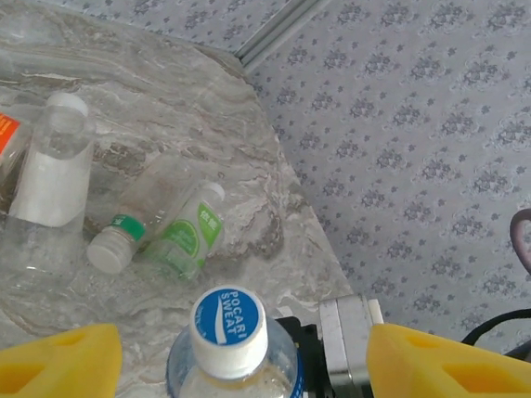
**Question:** Is the blue-labelled bottle positioned more than 3 cm off the gripper's forward line of sight? Write 1 for yes and 0 for no.
**Answer:** 1

**Question:** Picture the gripper moving 2 cm forward the way it points: would its fingertips end up past the blue-labelled bottle? Write 1 for yes and 0 for no.
**Answer:** 0

